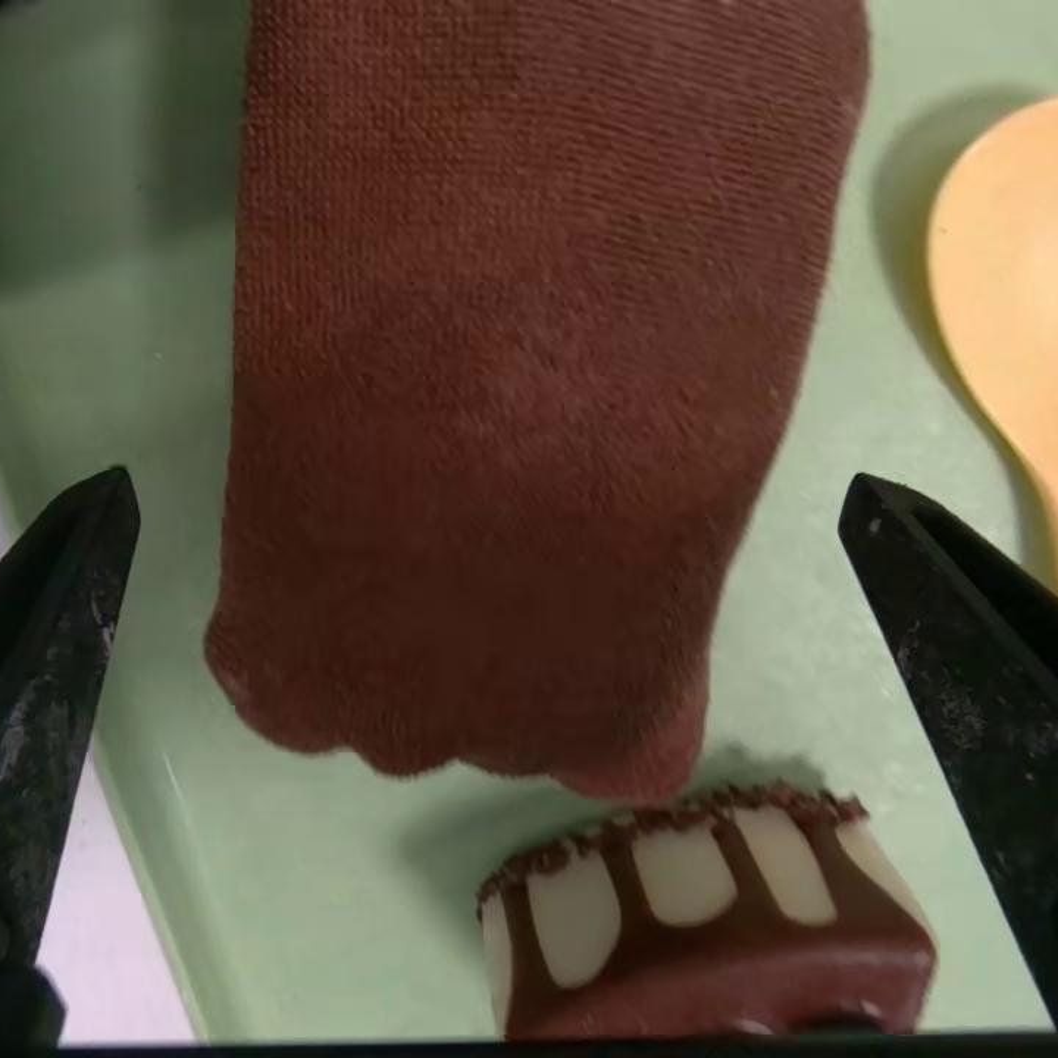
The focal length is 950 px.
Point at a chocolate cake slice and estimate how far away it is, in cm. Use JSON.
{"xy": [707, 920], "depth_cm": 15.3}
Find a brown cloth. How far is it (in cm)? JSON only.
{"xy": [544, 171], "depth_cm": 11.9}
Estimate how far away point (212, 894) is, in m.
0.19
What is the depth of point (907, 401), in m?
0.17
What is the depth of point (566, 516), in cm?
12.6
